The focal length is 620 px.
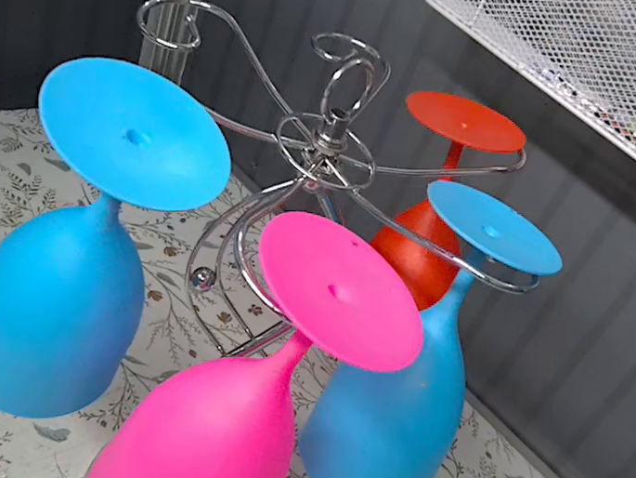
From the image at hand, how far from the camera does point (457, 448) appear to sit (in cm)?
65.8

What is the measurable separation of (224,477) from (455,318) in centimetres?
13.8

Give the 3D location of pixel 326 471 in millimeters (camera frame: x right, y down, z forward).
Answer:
(6, 120, 341)

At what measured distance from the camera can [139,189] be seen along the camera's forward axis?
25.5 centimetres

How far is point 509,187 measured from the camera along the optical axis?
0.68 meters

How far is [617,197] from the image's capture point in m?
0.60

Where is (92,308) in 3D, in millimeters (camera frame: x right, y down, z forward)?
(-104, 32, 310)

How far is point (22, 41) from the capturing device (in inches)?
33.63

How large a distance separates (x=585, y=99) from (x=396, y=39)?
0.30 metres

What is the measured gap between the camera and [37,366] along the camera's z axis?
12.50 inches

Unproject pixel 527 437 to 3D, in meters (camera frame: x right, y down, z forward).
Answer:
(0.259, 0.228, 0.729)

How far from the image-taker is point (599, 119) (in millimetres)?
480

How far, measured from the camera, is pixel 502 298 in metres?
0.71

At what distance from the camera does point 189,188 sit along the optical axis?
0.27 metres
